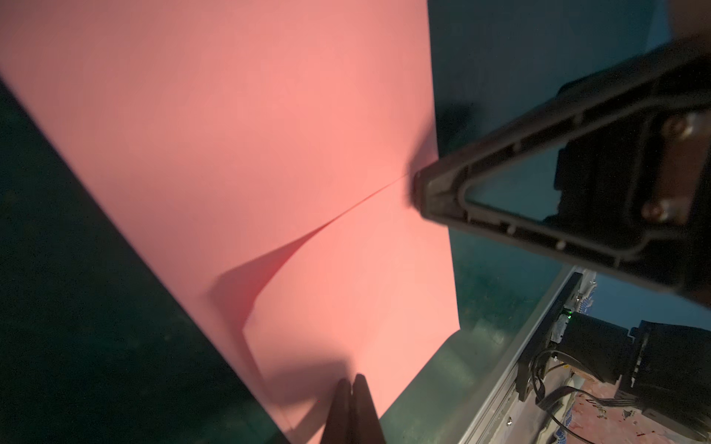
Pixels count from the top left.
less depth (the paper @ (269,153) vs the point at (352,266)): the paper @ (269,153)
less depth (the point at (329,175) vs the point at (443,421)): the point at (329,175)
less depth (the point at (130,300) vs the point at (407,256)): the point at (130,300)
measured depth of the point at (403,59): 8cm
the point at (245,259) distance from viewpoint: 6cm
